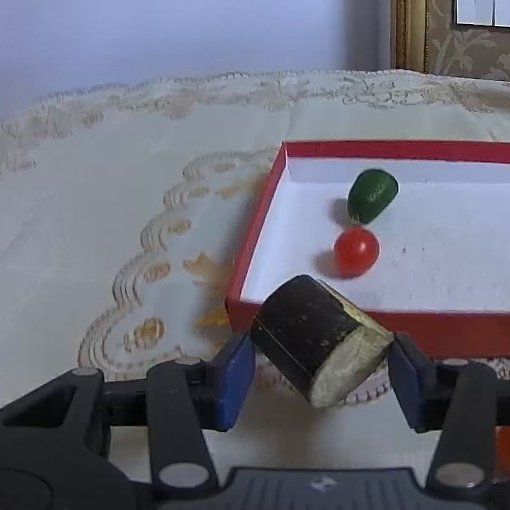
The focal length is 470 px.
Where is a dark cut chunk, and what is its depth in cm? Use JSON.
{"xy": [319, 347], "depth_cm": 13.2}
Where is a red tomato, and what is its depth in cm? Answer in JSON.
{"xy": [355, 250], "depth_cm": 26.0}
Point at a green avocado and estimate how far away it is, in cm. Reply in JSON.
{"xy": [370, 193], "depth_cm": 30.5}
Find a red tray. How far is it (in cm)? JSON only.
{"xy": [493, 328], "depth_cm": 19.9}
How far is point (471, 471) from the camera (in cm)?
6.2
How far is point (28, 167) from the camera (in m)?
0.441
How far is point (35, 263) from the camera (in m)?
0.291
